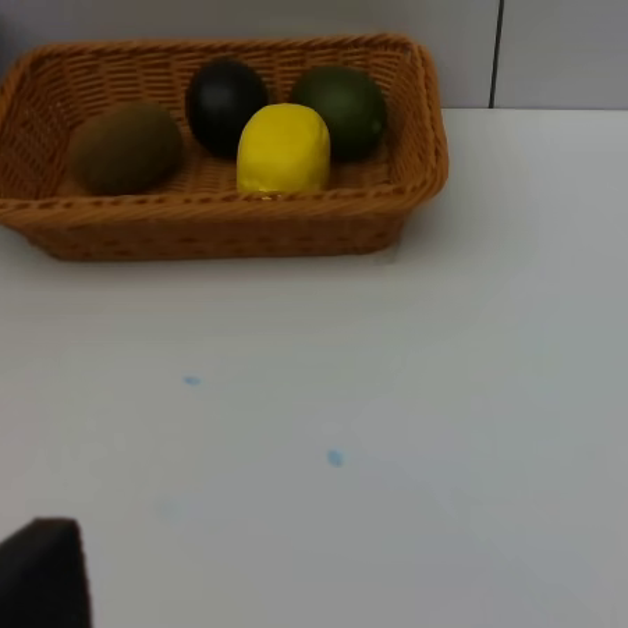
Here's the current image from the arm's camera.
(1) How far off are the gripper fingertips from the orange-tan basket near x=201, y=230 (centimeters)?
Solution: 41.4 centimeters
